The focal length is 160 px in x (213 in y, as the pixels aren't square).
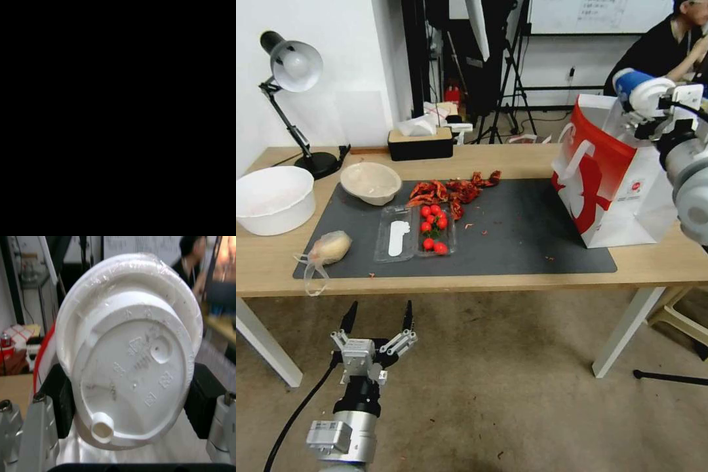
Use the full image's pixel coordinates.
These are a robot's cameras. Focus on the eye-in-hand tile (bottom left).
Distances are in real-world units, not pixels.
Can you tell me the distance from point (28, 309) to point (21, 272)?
26.5 centimetres

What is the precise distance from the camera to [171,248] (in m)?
2.379

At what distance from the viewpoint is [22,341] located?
104.3 centimetres

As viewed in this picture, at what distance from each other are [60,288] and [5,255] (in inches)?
56.81

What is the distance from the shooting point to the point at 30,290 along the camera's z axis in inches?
58.42

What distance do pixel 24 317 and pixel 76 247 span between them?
146.0 cm

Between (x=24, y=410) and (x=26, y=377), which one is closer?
(x=24, y=410)

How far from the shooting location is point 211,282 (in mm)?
1060

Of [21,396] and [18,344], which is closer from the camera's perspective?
[21,396]

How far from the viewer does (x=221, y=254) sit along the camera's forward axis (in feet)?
3.320

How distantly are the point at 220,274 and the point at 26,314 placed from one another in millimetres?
1545

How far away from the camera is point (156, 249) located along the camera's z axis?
2.343 m

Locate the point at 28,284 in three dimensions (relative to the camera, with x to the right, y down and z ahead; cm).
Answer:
(-84.0, -49.1, 147.5)

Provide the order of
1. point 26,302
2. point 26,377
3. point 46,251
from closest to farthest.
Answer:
1. point 26,377
2. point 46,251
3. point 26,302

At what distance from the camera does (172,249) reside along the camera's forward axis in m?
2.388

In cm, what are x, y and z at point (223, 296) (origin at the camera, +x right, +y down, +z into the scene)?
(69.8, -28.1, 106.5)

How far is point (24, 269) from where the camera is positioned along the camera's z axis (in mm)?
1526
